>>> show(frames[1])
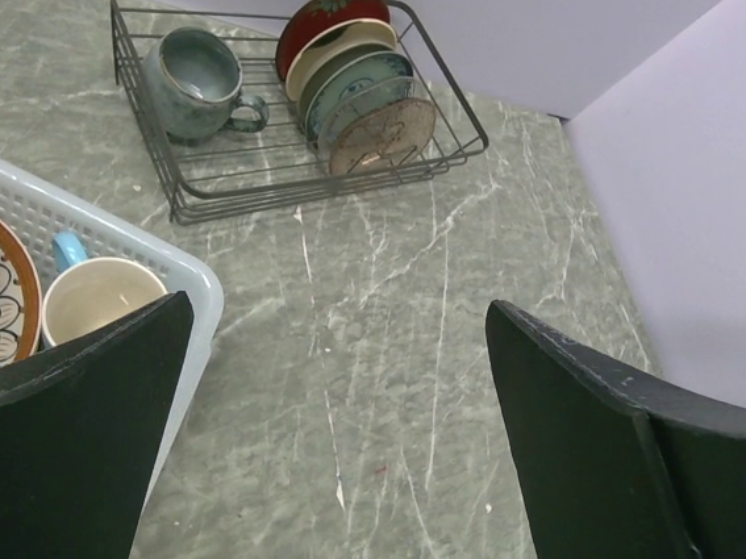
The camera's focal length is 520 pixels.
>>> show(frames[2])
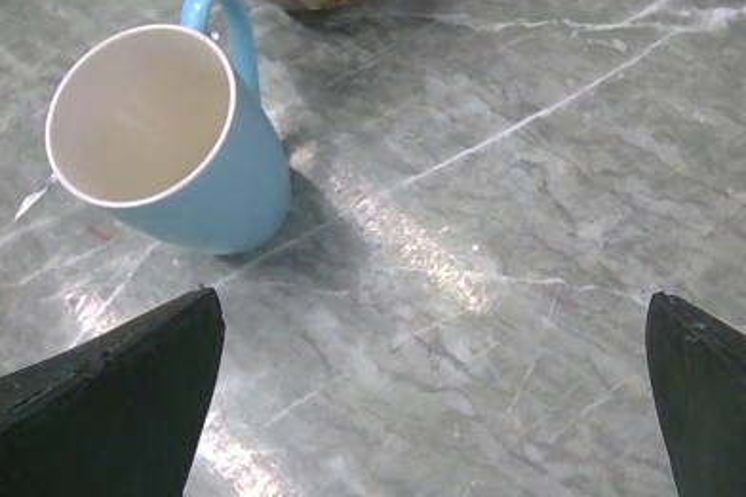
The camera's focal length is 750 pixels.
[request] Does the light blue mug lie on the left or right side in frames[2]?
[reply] Left.
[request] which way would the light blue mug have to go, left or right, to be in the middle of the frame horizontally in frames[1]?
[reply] Right.
